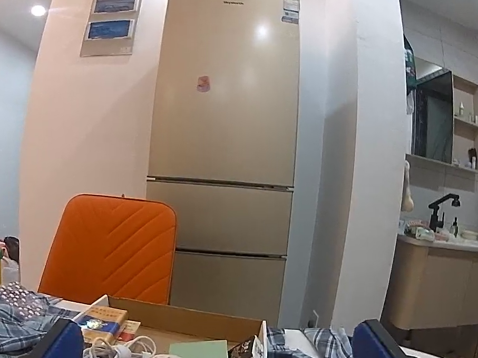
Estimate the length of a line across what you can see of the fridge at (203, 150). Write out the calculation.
True size ~ 50.8 cm
Opposite edges: (150, 146), (295, 157)
Size in the image = sqrt((295 - 150)**2 + (157 - 146)**2) = 145 px
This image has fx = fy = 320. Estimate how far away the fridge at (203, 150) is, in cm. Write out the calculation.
Depth = focal length * true size / size in the image = 320 * 50.8 / 145 = 112.1 cm
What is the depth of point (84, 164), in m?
1.618
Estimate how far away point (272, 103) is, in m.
1.072
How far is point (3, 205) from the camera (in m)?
2.913
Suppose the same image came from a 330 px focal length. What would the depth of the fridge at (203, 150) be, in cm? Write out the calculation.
Depth = focal length * true size / size in the image = 330 * 50.8 / 145 = 115.6 cm
